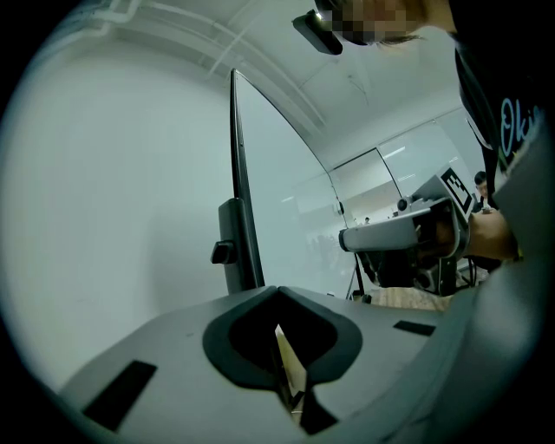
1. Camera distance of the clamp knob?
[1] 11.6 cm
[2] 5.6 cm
1
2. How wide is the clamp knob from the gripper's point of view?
2.2 cm
